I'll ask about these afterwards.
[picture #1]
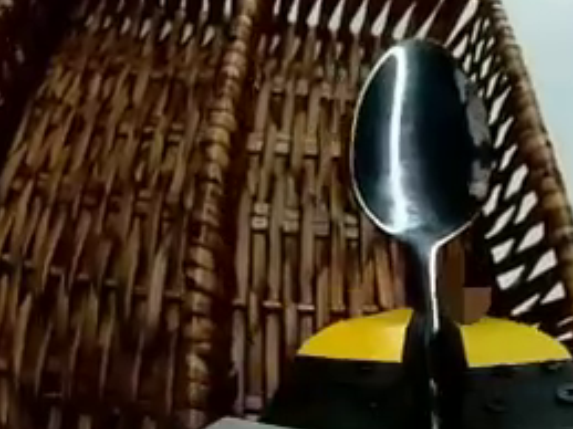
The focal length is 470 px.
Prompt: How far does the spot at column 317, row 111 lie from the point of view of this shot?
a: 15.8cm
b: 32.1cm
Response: a

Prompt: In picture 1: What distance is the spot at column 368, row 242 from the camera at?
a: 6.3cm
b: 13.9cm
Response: b

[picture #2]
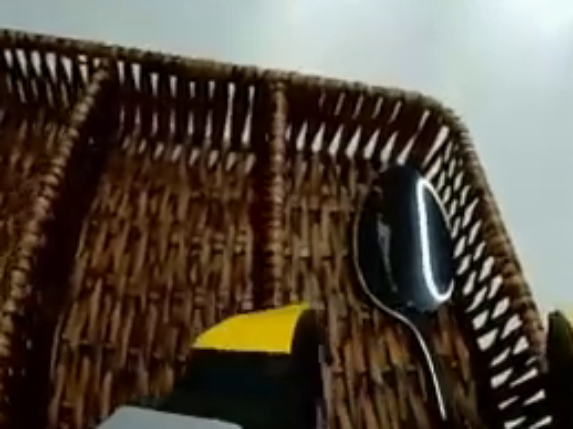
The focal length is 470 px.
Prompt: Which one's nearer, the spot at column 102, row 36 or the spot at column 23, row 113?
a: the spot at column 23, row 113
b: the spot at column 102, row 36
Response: a

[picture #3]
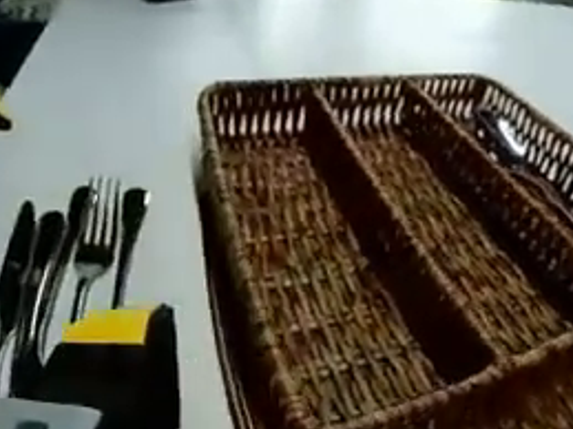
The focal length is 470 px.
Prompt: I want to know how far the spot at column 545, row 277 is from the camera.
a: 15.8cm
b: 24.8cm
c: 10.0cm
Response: b

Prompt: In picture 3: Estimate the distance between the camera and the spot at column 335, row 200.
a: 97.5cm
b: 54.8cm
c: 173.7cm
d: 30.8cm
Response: d

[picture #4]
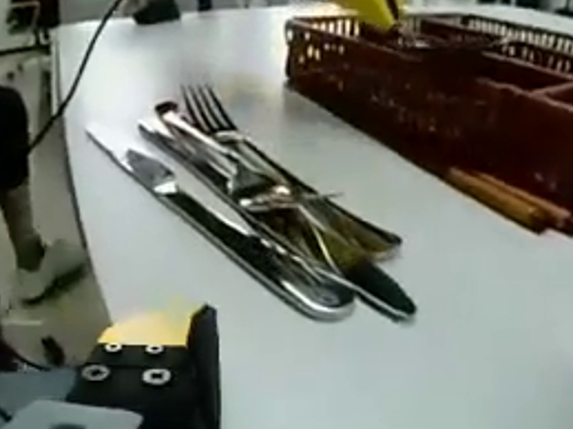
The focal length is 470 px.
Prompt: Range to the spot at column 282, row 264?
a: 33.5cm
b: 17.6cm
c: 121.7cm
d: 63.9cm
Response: b

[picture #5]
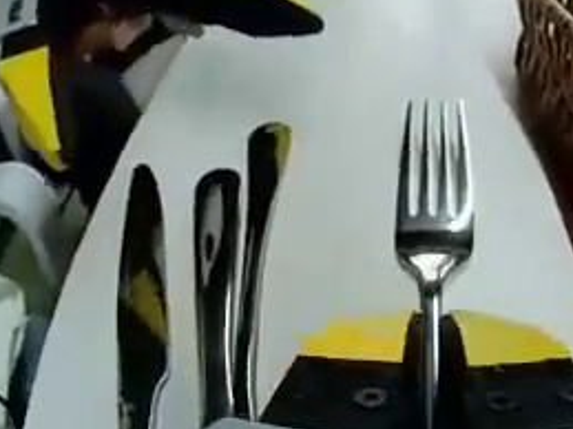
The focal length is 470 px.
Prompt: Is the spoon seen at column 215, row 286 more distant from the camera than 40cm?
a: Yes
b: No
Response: b

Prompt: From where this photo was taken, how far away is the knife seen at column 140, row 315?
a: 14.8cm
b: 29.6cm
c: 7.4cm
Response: a

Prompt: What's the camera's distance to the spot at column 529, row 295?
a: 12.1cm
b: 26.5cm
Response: a

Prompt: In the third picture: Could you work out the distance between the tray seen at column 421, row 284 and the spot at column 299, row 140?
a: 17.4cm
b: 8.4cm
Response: a

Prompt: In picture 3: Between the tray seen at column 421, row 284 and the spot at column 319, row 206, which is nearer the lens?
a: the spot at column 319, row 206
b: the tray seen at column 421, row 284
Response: b

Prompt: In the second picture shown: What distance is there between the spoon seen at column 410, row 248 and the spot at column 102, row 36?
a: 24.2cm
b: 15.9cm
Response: a

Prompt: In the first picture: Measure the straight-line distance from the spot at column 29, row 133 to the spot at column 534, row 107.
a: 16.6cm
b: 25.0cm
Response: a

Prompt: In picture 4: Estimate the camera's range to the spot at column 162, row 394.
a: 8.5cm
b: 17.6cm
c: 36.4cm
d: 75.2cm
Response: a

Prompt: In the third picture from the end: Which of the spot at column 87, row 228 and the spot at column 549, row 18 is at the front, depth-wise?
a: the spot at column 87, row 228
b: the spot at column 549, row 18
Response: a

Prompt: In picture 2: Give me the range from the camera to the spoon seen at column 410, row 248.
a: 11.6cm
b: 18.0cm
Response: b

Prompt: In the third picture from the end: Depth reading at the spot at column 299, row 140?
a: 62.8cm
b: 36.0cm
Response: b

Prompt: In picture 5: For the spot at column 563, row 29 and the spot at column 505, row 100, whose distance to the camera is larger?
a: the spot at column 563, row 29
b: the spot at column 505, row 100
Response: b

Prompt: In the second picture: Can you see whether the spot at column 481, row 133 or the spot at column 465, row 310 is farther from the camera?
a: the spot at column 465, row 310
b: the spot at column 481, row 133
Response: b

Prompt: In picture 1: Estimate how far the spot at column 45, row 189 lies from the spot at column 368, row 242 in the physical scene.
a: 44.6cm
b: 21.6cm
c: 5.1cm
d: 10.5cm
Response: d

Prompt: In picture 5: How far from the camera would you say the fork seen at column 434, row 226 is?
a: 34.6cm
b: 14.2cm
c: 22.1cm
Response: b

